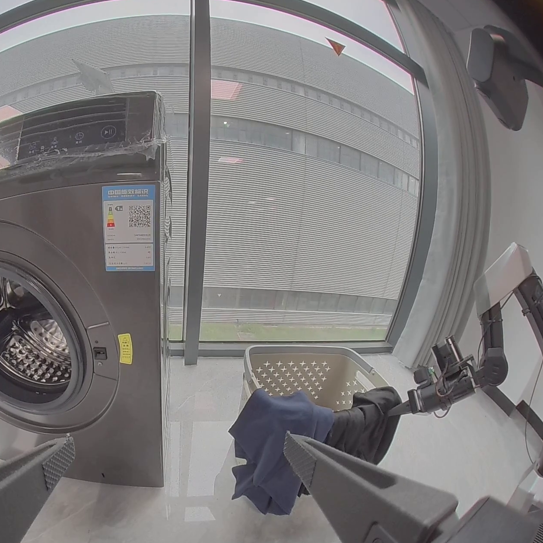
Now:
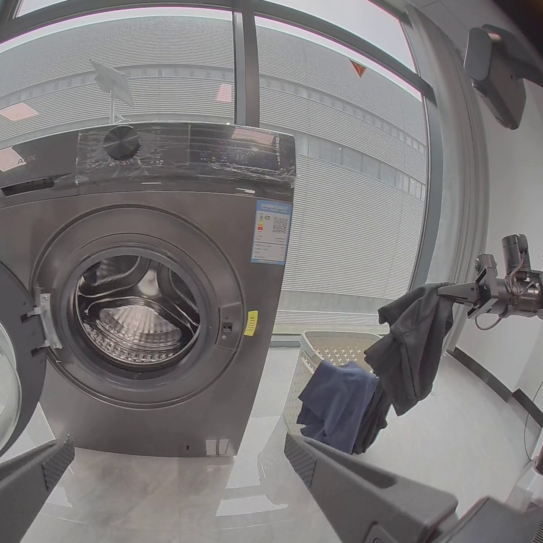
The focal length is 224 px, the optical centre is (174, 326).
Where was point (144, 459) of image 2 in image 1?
[67, 480]
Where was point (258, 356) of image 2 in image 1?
[147, 385]
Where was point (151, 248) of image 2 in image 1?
[2, 265]
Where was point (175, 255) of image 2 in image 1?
[27, 269]
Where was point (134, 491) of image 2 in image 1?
[50, 512]
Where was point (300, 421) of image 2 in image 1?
[238, 455]
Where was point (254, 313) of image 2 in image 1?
[126, 337]
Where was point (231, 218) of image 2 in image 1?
[73, 218]
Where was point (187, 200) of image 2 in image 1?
[23, 205]
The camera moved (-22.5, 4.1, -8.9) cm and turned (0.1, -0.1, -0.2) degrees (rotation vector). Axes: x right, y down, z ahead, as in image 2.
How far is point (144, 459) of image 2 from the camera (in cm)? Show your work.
Match in image 1: (67, 480)
Lens distortion: too large to triangulate
Depth ~ 63.3 cm
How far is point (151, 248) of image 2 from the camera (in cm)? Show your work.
Match in image 1: (2, 265)
Lens distortion: too large to triangulate
Depth ~ 37.9 cm
